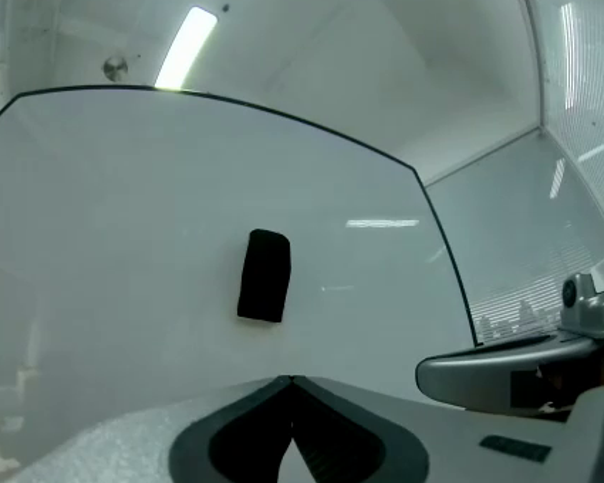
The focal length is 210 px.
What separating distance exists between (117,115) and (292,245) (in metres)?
0.400

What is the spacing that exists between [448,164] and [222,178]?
6.277ft

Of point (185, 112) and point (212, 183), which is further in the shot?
point (185, 112)

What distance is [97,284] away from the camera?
0.560 feet

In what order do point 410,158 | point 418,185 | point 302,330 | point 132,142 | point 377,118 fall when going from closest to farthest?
point 302,330
point 132,142
point 418,185
point 410,158
point 377,118

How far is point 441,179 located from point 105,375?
209.8 cm

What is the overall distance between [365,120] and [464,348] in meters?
2.530

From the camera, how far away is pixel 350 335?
10.75 inches

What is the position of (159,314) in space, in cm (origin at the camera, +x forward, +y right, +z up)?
(18.8, -14.9, -7.3)

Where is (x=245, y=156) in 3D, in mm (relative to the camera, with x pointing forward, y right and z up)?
(360, -97, 149)

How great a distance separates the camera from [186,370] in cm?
17.2

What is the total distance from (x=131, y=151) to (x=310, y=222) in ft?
1.002

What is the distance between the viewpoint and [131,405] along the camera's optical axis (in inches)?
5.14

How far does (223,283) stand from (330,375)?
174mm

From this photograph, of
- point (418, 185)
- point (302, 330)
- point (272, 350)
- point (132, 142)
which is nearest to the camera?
point (272, 350)

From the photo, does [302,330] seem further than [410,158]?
No

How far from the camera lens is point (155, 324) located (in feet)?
0.594

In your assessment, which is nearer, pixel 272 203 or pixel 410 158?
pixel 272 203

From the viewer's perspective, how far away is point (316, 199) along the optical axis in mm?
380

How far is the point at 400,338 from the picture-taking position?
31.0 cm

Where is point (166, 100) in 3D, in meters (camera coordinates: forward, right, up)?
(0.363, -0.268, 0.301)

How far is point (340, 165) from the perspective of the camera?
47.7 centimetres

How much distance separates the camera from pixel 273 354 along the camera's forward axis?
219mm
